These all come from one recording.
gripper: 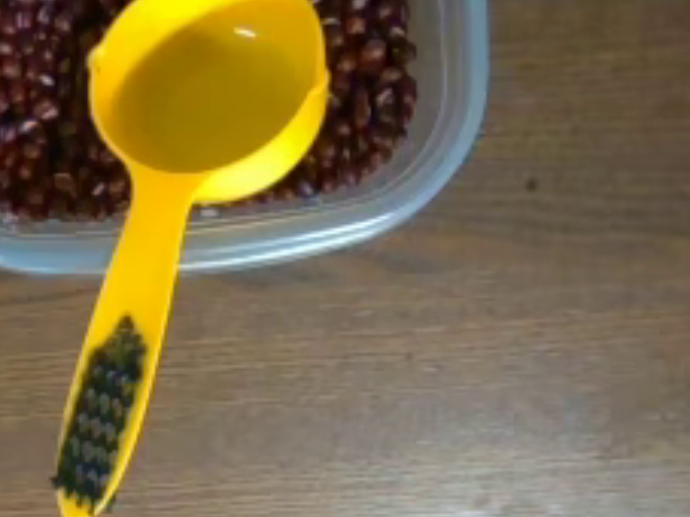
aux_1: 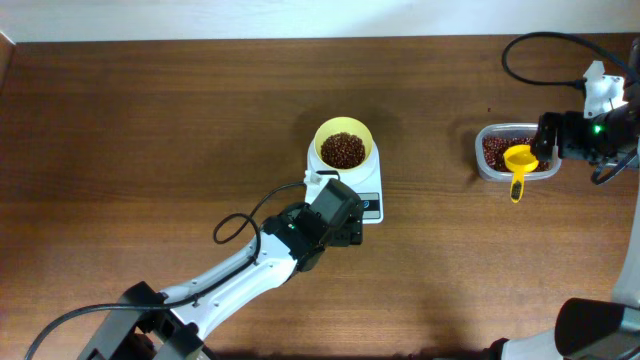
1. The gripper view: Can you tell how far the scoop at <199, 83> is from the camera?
28 centimetres
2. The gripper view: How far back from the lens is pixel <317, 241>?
28 centimetres
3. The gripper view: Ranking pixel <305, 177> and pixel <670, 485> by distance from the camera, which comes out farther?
pixel <670, 485>
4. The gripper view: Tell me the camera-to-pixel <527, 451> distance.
37 centimetres
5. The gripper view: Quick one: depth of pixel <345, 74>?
30 centimetres
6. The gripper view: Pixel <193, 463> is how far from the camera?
34 centimetres
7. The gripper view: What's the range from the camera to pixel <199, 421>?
34 centimetres
